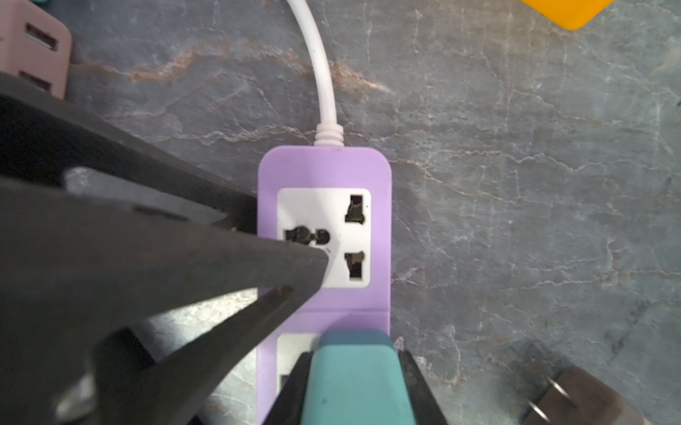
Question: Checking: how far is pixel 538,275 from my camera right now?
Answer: 0.126 metres

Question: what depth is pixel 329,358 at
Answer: 0.078 metres

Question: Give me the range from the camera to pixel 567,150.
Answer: 0.125 metres

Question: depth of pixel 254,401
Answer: 0.130 metres

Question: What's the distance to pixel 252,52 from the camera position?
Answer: 0.130 metres

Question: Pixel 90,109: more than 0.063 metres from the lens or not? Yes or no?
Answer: yes

